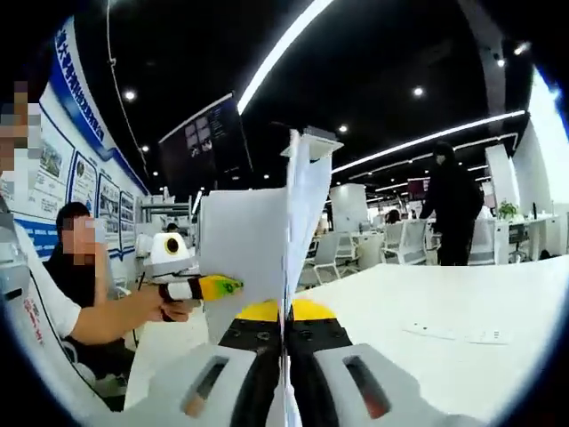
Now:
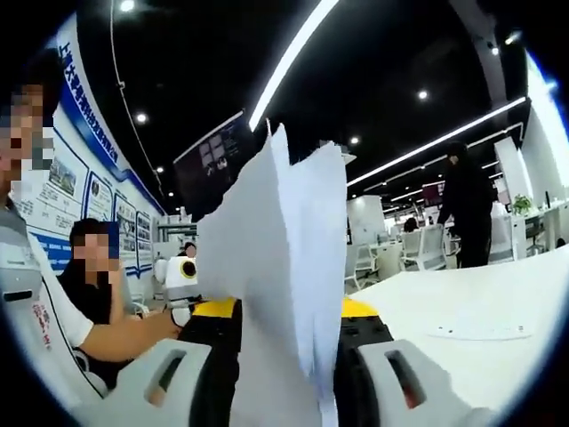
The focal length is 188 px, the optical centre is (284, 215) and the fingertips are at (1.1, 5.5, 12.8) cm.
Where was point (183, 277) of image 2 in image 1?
[167, 254]
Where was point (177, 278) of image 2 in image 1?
[161, 255]
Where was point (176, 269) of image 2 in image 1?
[160, 245]
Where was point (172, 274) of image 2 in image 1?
[157, 250]
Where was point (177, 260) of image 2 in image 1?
[161, 236]
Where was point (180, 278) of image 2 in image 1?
[164, 255]
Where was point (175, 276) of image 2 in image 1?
[160, 252]
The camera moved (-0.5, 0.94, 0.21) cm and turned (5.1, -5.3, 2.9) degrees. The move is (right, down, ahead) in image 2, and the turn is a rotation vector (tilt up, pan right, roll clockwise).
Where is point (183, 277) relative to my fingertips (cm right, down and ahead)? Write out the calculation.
Match in image 1: (167, 254)
Lens distortion: too large to triangulate
Depth by eye: about 22.8 cm
Right of the camera: about -14.4 cm
Down from the camera: about 8.9 cm
From the fingertips = (right, down, depth) - fingertips = (-14.4, 8.9, 22.8) - (1.1, 5.5, 12.8) = (-15.5, 3.4, 10.0) cm
Would closing now pinch that exact spot? no
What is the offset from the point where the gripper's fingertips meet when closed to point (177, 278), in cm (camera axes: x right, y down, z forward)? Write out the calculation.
Match in image 1: (161, 255)
Lens distortion: too large to triangulate
Depth by eye: about 22.2 cm
Right of the camera: about -15.1 cm
Down from the camera: about 8.9 cm
From the fingertips = (right, down, depth) - fingertips = (-15.1, 8.9, 22.2) - (1.1, 5.5, 12.8) = (-16.2, 3.4, 9.4) cm
Would closing now pinch that exact spot? no
